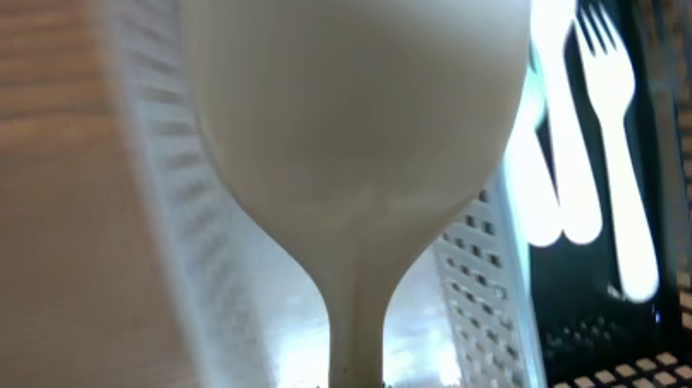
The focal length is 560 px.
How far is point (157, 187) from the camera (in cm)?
28.0
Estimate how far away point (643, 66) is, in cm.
28.4
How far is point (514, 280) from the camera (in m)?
0.21
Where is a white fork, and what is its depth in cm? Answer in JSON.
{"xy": [607, 64], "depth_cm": 28.4}
